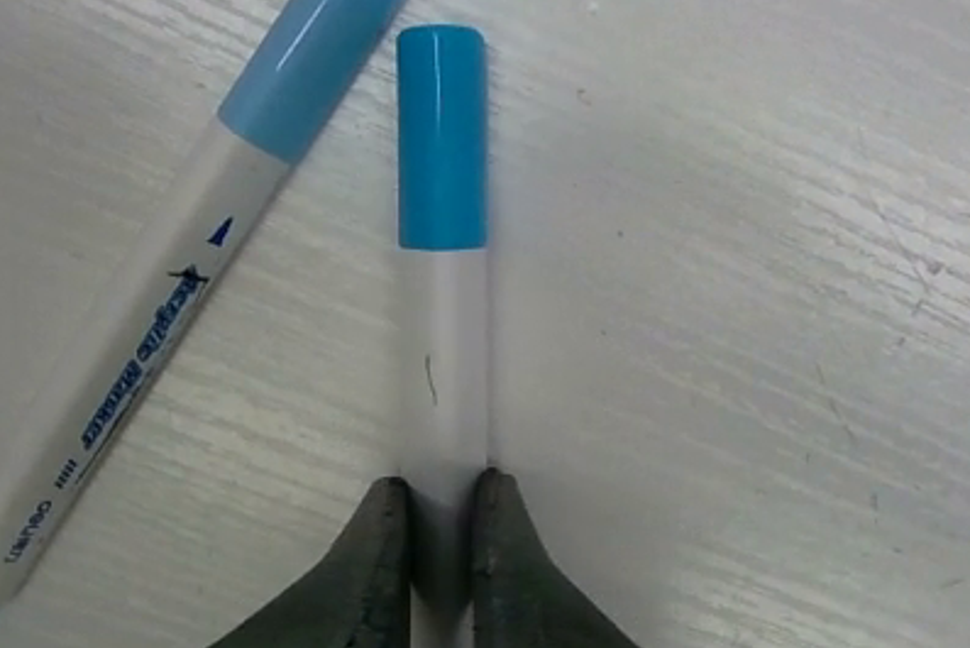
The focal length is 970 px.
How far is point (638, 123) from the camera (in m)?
0.139
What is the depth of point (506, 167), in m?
0.141
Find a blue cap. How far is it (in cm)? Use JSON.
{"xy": [335, 20], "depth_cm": 13.3}
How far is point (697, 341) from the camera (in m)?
0.145
